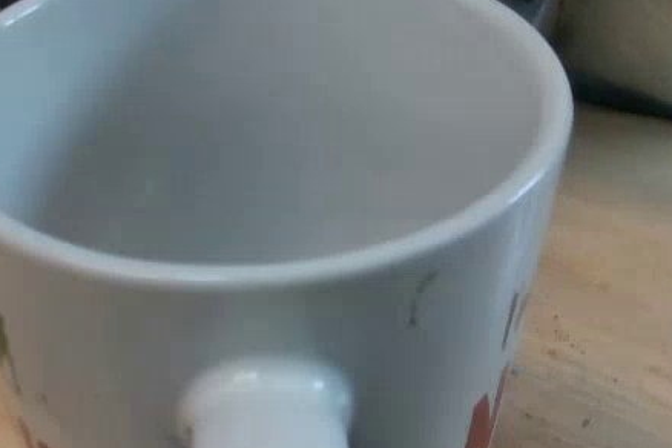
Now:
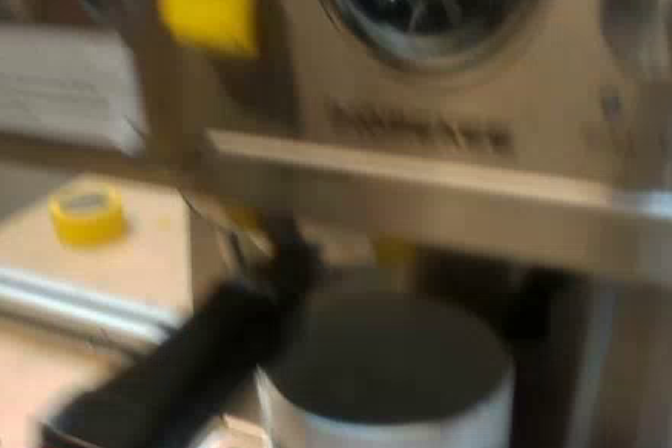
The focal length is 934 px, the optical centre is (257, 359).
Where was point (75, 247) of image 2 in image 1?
out of view
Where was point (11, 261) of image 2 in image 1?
out of view
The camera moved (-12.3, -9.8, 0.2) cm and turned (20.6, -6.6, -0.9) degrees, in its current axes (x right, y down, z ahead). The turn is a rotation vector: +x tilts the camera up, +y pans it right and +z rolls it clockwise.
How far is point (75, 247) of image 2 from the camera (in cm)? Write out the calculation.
Same point in image 1: out of view, so can't triangulate
Depth by eye: about 74.5 cm
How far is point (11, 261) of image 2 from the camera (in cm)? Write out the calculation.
Same point in image 1: out of view, so can't triangulate
Depth by eye: about 73.2 cm
